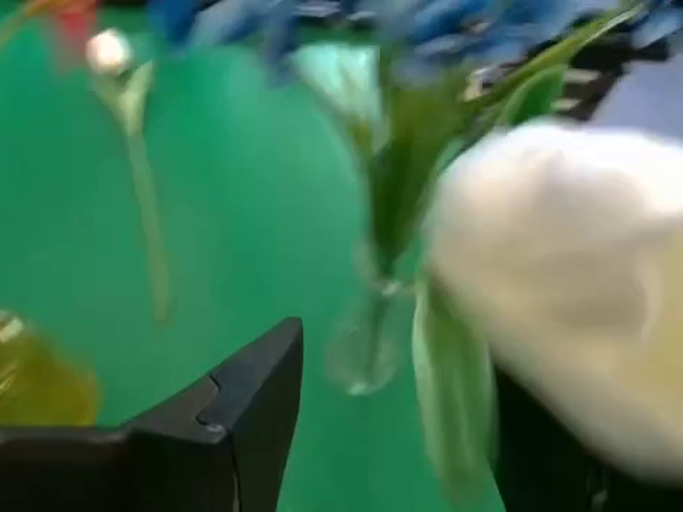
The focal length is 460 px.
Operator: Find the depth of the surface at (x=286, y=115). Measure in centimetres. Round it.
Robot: Estimated at 49 cm.
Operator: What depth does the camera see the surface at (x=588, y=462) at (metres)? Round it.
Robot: About 0.06 m.
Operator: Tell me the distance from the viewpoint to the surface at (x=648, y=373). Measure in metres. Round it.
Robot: Its depth is about 0.06 m.
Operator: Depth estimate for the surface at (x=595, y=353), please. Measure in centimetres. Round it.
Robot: The depth is 7 cm.
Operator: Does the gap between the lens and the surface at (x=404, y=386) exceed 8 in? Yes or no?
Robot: yes
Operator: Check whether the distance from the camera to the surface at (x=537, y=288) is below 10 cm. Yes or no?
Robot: yes
